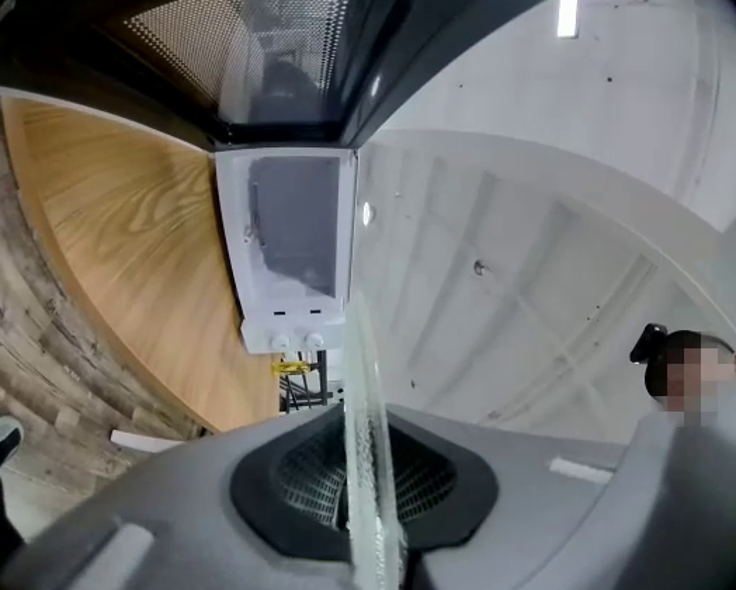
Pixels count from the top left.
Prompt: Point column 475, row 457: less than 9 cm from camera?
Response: yes

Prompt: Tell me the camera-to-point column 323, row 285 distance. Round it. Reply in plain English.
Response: I'd say 45 cm.

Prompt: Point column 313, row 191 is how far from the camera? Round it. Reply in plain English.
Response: Approximately 35 cm.

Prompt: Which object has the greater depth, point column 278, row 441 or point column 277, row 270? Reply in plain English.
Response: Point column 277, row 270 is further away.

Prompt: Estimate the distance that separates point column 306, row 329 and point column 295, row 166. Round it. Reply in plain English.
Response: roughly 32 cm

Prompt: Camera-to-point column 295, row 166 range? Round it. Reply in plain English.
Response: Estimated at 32 cm.

